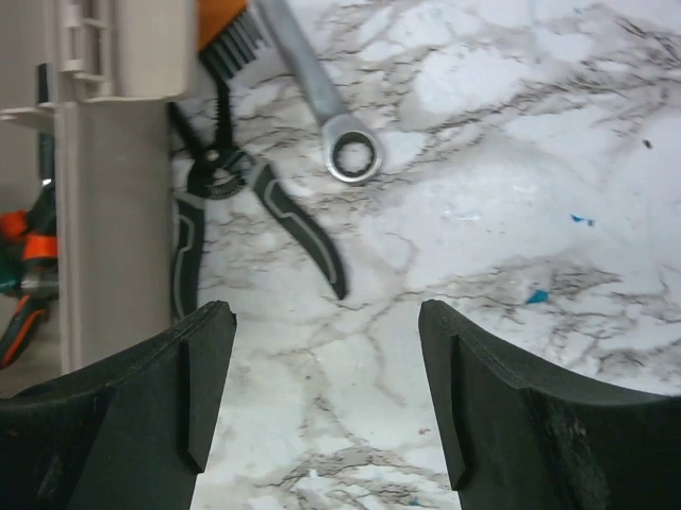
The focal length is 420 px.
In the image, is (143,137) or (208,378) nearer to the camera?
(208,378)

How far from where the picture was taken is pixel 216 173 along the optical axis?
285 millimetres

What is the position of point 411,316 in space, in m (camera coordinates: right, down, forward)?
(0.044, 0.038, 0.272)

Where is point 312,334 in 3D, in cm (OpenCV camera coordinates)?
(-2.1, 5.2, 28.2)

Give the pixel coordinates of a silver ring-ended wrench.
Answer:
(351, 158)

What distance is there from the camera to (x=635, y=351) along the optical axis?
0.826 ft

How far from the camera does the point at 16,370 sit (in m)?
0.284

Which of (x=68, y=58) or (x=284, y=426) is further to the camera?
(x=284, y=426)

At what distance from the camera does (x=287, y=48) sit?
0.275 metres

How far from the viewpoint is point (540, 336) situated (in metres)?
0.260

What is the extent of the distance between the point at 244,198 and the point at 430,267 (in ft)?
0.436

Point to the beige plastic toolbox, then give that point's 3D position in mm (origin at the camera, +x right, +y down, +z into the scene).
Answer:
(112,159), at (-119, -50, 213)

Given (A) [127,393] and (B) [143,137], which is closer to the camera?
(A) [127,393]

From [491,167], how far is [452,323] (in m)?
0.173

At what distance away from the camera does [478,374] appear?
3.56 inches

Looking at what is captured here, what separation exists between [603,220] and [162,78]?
256 millimetres

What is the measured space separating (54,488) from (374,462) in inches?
9.83

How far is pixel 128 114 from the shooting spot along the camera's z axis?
0.744ft

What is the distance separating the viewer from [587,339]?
0.256 metres

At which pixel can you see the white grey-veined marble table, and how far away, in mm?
[511, 159], 258 mm
